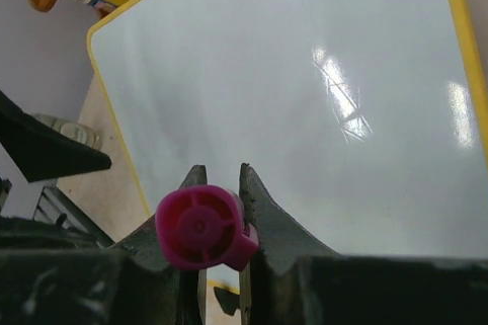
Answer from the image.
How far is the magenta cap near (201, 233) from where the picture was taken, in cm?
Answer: 7.0
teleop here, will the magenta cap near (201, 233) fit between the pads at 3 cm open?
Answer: yes
